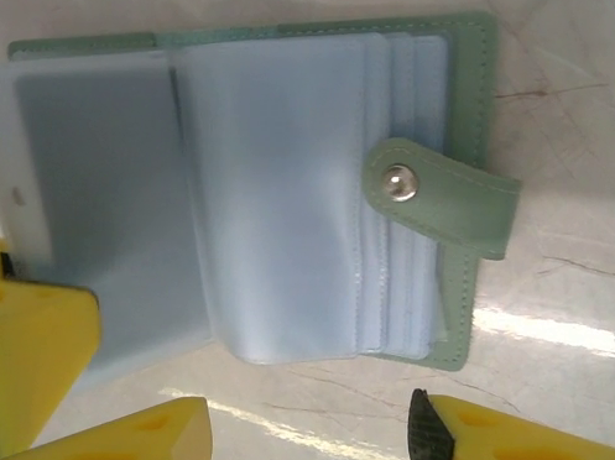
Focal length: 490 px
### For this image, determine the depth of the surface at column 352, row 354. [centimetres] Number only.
15.5

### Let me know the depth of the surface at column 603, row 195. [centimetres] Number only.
12.4

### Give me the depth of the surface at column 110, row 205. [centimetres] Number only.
13.4

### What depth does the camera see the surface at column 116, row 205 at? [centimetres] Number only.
13.6

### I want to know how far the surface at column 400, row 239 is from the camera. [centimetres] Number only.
13.4

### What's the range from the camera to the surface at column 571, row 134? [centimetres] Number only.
12.3

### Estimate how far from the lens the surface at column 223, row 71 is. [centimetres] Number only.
13.2

